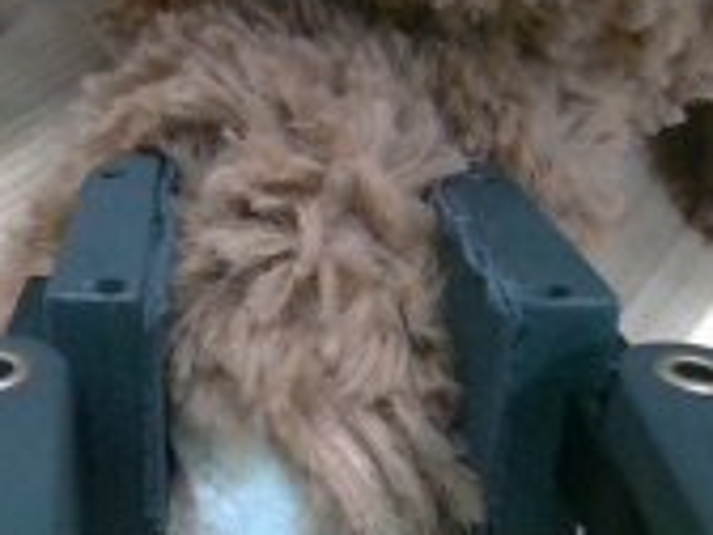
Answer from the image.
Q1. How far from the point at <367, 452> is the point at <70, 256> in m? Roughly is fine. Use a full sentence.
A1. A straight line from the point at <70, 256> to the point at <367, 452> would be 0.03 metres long.

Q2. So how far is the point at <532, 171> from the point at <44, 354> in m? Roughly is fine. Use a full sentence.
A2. The distance from the point at <532, 171> to the point at <44, 354> is 0.06 metres.

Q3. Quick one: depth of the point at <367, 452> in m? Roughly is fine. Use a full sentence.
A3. The point at <367, 452> has a depth from the camera of 0.08 metres.

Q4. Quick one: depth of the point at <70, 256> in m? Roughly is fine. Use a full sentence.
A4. The estimated depth of the point at <70, 256> from the camera is 0.08 metres.

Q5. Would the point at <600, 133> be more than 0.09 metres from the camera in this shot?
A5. Yes.

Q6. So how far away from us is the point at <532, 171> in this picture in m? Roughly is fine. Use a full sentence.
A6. The camera's distance to the point at <532, 171> comes out to 0.11 metres.

